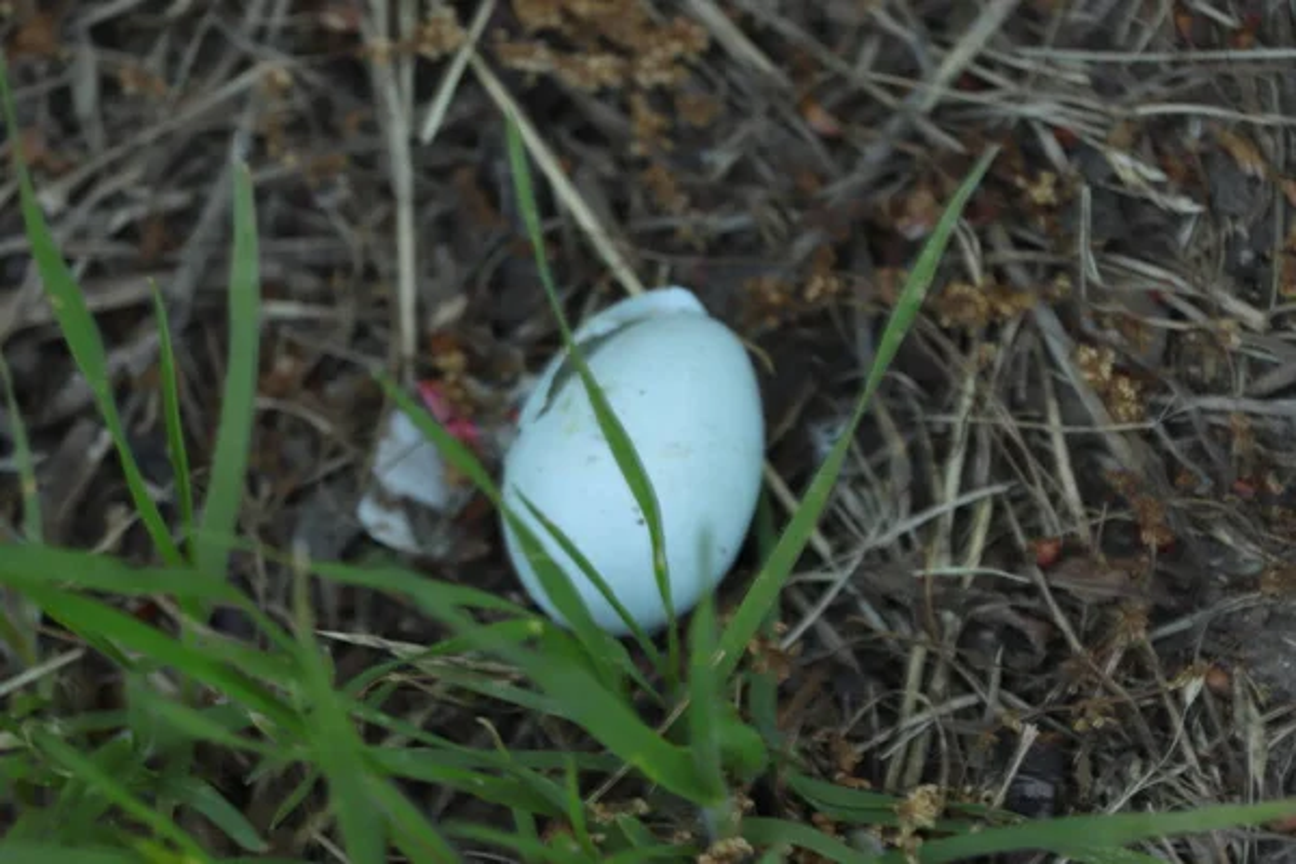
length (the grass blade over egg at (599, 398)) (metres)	0.04
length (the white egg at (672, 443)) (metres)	0.03
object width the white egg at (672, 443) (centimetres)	2
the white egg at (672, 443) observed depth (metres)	0.17
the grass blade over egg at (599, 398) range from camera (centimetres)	16
